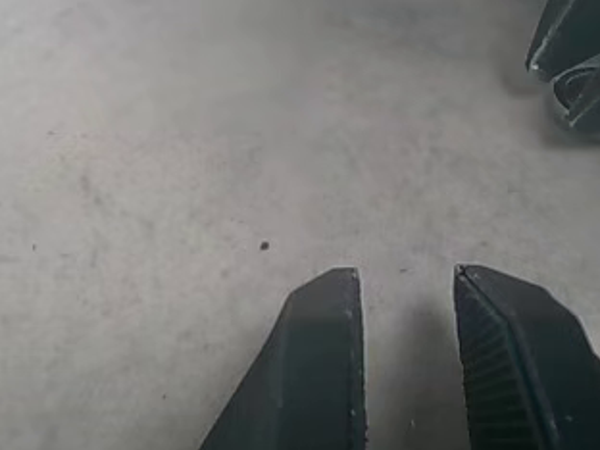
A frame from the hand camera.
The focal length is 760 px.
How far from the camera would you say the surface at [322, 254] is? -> 12.0 cm
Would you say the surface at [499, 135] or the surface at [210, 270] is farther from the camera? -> The surface at [499, 135]
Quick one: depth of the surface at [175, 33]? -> 16.8 cm
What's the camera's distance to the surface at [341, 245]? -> 12.2 cm
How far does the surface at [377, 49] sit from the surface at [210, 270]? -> 6.9 cm
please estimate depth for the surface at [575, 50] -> 14.0 cm
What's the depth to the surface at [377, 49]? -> 16.2 cm
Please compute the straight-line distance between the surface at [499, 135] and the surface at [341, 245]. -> 4.1 cm
